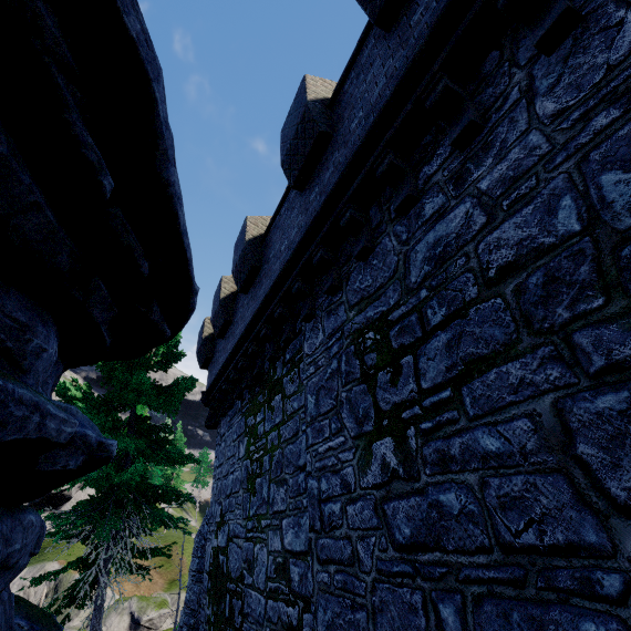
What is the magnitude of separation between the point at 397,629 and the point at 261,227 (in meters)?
9.15

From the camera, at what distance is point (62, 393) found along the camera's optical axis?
11696mm

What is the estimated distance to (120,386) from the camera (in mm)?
11659

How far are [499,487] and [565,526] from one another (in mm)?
502

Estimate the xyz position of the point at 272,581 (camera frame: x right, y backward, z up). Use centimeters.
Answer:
(-78, -621, -482)

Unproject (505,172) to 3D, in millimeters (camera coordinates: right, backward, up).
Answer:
(1806, -3528, 1366)

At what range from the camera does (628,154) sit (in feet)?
8.55

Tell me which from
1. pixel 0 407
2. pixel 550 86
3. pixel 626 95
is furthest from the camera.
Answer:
pixel 550 86

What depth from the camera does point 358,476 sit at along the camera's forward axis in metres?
4.60

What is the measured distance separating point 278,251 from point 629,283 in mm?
6720

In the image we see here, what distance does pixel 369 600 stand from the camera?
155 inches

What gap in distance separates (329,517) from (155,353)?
11.4 m

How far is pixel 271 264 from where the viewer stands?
341 inches

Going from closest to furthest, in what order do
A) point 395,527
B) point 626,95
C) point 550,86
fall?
1. point 626,95
2. point 550,86
3. point 395,527

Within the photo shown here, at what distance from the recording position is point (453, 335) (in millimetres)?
3666

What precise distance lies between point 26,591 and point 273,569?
146 ft

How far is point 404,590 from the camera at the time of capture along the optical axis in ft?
11.5

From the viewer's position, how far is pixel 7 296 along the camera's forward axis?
3.01 m

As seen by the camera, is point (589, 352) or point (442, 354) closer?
point (589, 352)

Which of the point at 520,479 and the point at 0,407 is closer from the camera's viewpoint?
the point at 0,407

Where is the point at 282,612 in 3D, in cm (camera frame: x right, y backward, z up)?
(-55, -565, -491)

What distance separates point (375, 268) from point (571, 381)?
306 centimetres

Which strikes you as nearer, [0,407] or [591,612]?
[0,407]
